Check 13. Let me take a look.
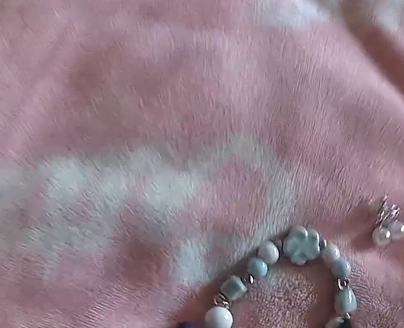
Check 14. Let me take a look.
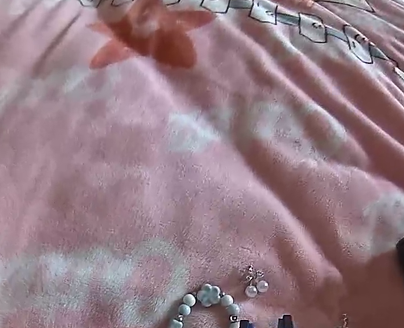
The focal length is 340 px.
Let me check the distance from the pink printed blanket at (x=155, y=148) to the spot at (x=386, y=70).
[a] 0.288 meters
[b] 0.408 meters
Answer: a
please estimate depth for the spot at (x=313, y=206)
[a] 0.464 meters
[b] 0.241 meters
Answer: b
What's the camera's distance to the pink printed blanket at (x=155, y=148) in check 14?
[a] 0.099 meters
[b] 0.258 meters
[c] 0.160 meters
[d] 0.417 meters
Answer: b
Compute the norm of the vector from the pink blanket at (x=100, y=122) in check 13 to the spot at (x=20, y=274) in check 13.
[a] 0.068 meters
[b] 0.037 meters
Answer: a
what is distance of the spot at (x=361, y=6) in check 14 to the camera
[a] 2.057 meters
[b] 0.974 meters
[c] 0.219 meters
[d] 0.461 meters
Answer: d
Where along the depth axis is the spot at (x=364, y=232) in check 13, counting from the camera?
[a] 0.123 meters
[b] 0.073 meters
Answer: a
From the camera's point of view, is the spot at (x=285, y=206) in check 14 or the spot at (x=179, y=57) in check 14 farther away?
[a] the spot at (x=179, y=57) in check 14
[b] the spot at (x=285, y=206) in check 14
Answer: a
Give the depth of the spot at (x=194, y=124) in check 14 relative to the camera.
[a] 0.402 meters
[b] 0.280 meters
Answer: b
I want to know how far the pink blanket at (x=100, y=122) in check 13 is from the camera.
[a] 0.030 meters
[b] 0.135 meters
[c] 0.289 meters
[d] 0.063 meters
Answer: b
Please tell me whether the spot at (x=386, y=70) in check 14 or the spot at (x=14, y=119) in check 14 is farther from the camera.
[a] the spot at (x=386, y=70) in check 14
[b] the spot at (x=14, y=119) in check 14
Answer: a
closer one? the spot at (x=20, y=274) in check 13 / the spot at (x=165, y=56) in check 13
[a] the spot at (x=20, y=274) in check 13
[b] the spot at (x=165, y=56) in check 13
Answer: a
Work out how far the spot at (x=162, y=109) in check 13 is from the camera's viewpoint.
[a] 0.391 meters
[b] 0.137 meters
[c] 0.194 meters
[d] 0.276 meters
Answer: b
